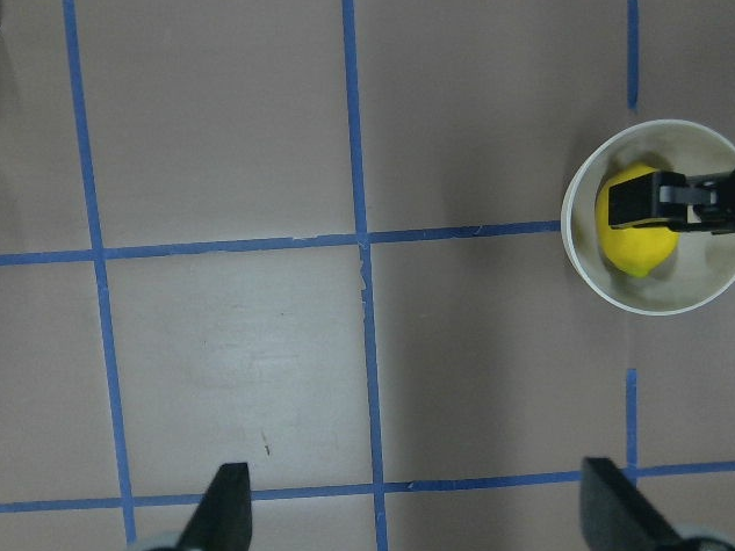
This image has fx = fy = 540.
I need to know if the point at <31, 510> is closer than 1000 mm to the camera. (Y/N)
Y
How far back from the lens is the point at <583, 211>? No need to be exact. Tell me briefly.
About 475 mm from the camera.
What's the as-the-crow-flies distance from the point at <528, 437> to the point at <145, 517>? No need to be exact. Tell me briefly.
Somewhere around 374 mm.
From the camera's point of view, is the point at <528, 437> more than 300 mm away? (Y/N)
Y
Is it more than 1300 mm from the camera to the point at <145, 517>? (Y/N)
N
